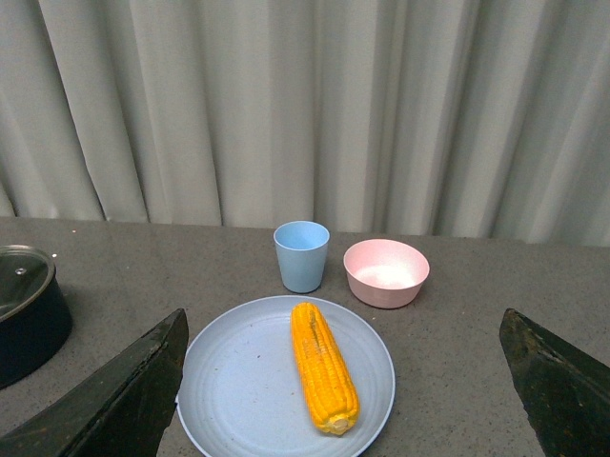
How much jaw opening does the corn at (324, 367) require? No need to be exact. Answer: roughly 5 centimeters
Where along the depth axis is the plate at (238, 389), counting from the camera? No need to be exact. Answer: I'd say 41 centimeters.
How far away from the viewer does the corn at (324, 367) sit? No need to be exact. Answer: About 37 centimeters from the camera.
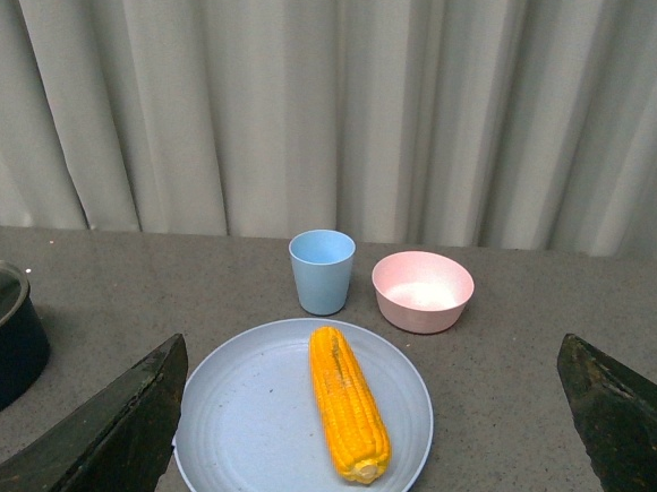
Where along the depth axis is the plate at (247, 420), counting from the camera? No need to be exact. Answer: I'd say 42 centimeters.
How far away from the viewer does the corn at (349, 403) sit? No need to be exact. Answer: About 37 centimeters from the camera.
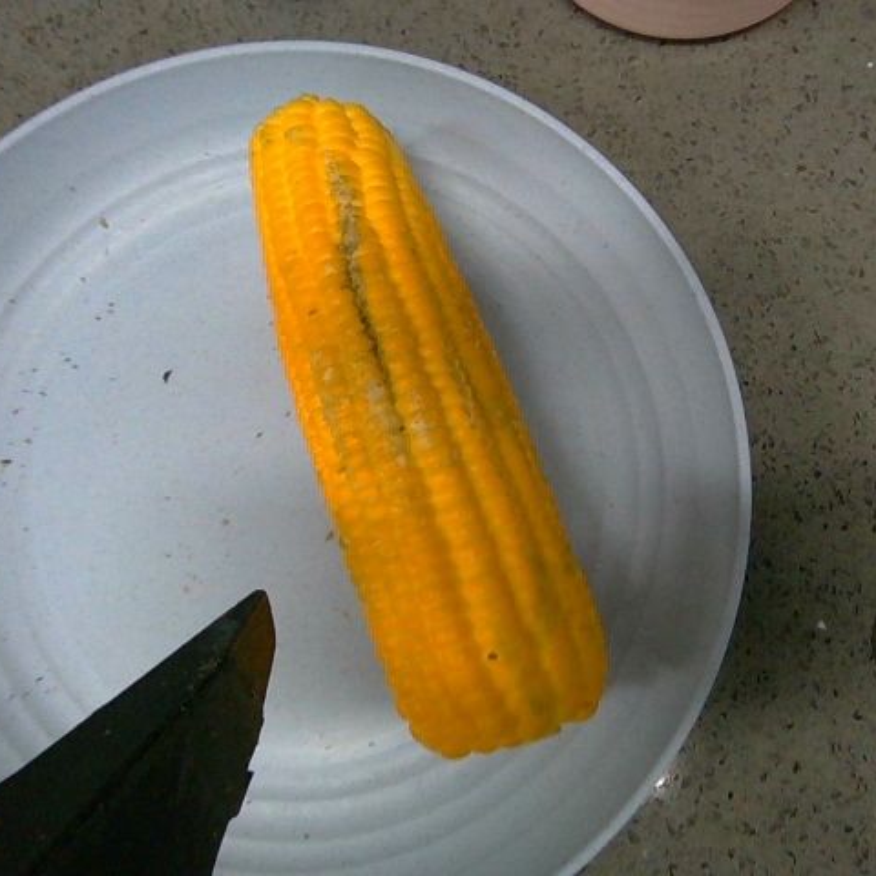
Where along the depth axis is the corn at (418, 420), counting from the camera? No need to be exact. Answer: I'd say 15 centimeters.
